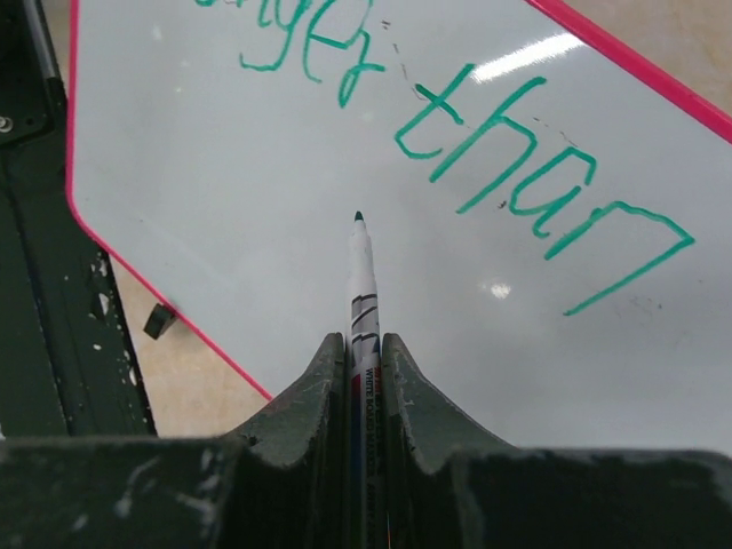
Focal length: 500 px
Is the green cursive handwriting at pixel (503, 160) less than 98 millimeters away from where the picture was taken? Answer: nope
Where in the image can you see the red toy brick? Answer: I can't see the red toy brick here.
